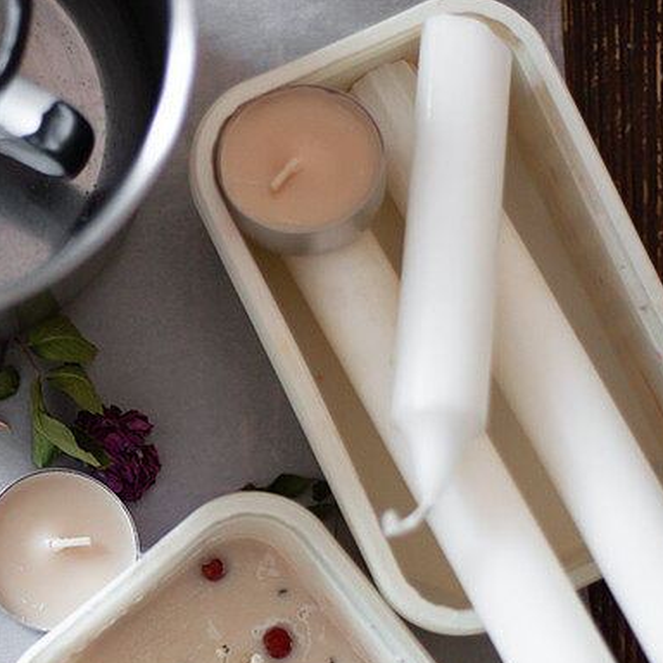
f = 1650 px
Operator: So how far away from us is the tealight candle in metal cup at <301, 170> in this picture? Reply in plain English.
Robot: The tealight candle in metal cup at <301, 170> is at a depth of 36.6 centimeters.
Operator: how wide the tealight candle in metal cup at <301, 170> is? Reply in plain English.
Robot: The tealight candle in metal cup at <301, 170> measures 3.9 centimeters across.
